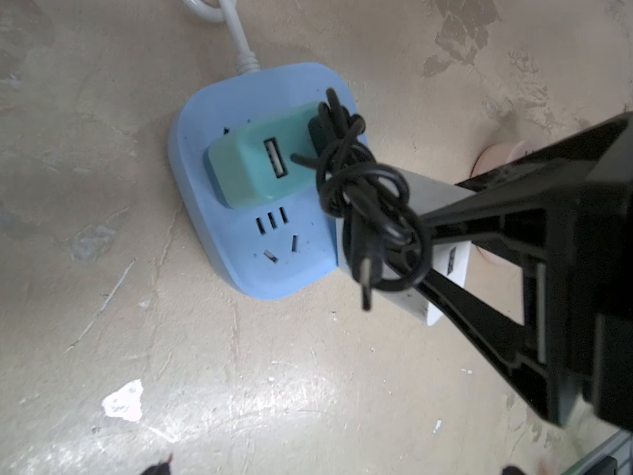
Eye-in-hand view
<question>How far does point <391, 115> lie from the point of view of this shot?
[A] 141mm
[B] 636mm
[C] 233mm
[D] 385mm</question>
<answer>C</answer>
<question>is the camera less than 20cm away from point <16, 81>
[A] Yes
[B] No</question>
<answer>A</answer>
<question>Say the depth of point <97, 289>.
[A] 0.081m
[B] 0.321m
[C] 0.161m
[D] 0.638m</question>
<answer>C</answer>
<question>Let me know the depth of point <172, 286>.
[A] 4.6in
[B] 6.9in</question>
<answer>B</answer>
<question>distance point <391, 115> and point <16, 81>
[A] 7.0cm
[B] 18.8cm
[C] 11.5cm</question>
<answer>B</answer>
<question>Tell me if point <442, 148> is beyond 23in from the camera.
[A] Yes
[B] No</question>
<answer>B</answer>
